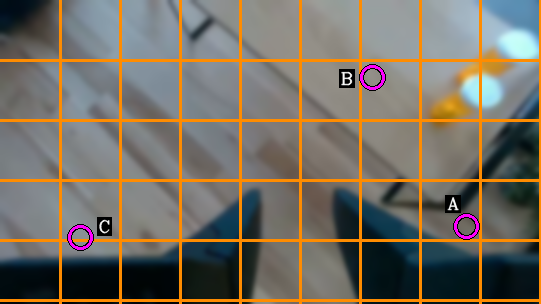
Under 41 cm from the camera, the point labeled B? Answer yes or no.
yes
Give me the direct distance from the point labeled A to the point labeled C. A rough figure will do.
56 cm
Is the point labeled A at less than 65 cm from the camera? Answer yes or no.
yes
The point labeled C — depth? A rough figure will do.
40 cm
